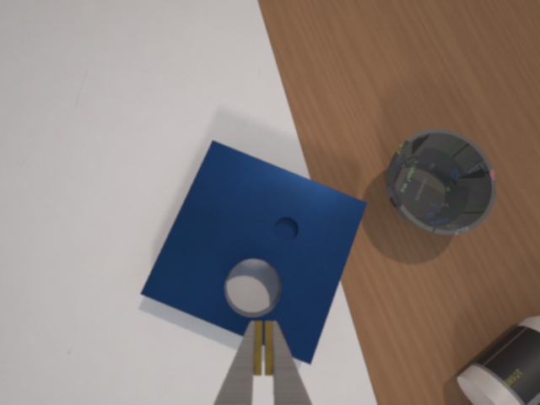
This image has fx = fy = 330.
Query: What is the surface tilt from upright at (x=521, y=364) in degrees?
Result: 48 degrees.
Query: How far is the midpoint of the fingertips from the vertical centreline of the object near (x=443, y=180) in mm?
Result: 182 mm.
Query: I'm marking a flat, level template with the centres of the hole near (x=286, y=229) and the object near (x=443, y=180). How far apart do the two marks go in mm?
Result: 138 mm.
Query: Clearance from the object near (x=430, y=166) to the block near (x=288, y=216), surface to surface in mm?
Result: 20 mm.
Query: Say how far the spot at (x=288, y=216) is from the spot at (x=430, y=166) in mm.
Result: 155 mm.
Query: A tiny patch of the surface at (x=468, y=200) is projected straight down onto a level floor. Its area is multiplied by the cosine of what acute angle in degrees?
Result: 68 degrees.
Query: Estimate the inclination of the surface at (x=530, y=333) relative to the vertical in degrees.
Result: 20 degrees.
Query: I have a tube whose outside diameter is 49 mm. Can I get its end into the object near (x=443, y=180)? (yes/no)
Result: Yes.
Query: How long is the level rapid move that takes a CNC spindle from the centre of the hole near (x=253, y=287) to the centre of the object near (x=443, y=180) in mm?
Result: 183 mm.
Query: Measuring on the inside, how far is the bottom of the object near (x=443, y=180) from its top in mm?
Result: 41 mm.
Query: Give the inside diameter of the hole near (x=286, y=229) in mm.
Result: 21 mm.
